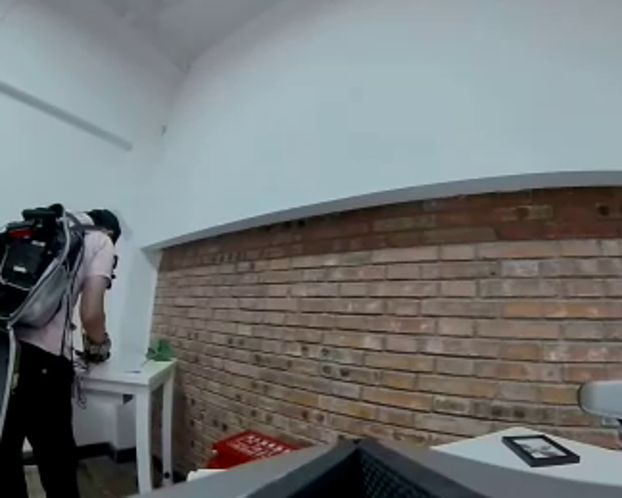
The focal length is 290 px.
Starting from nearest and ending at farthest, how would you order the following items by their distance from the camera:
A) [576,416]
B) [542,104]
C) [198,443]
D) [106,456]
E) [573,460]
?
[573,460] → [576,416] → [542,104] → [198,443] → [106,456]

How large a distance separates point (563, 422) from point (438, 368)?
15.19 inches

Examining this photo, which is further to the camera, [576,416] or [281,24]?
[281,24]

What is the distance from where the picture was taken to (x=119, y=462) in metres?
1.431

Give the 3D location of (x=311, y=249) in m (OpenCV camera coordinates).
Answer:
(0.003, -0.001, 1.155)

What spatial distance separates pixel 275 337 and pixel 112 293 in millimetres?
1246

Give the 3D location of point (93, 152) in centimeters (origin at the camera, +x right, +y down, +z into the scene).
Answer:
(-145.0, -66.4, 172.7)

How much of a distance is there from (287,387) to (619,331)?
43.57 inches

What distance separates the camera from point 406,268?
90.4 cm

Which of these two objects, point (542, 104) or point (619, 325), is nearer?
point (619, 325)

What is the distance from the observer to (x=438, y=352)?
0.764 meters

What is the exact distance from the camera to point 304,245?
3.891 feet

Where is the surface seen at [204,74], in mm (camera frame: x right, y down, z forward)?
(-821, -1328, 2052)

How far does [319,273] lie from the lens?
1100 millimetres

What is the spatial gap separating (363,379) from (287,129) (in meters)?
1.044

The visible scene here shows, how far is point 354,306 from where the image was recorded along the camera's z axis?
97.5 cm

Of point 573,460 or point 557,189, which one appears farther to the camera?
point 557,189

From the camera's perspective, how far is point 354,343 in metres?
0.935

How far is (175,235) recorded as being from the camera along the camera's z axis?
1.549m

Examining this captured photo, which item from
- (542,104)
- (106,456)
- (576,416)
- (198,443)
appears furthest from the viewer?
(106,456)

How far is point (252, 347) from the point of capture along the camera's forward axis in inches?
47.24

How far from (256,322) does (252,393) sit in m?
0.305

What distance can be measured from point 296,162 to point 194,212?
66.2 centimetres
